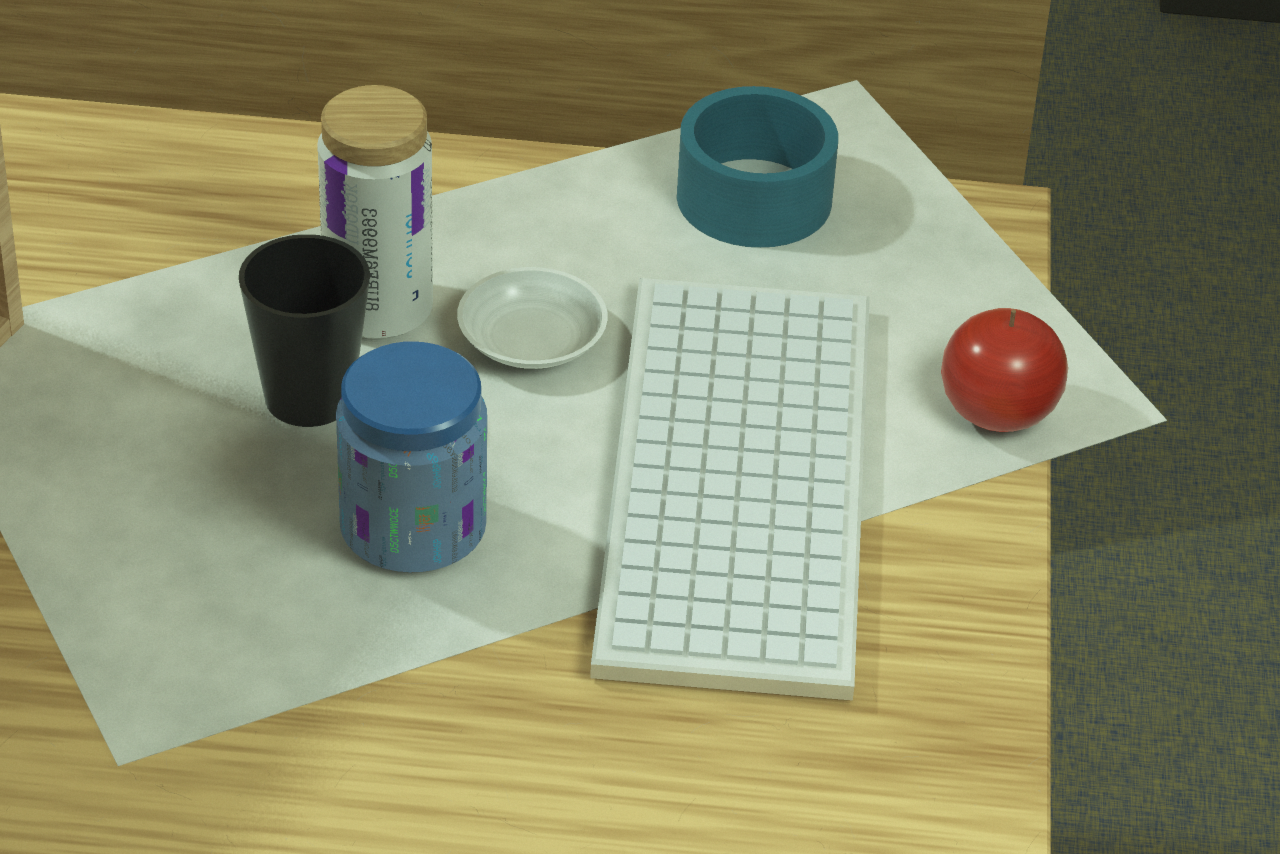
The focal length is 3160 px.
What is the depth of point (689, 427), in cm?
167.9
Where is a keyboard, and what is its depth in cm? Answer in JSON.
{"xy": [737, 492], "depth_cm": 164.7}
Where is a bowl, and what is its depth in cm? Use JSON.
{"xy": [532, 317], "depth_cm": 176.1}
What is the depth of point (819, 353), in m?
1.73
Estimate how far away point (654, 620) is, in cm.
157.1
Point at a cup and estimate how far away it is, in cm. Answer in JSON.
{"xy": [304, 322], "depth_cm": 163.0}
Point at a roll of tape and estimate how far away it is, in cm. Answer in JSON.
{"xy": [751, 195], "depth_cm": 179.6}
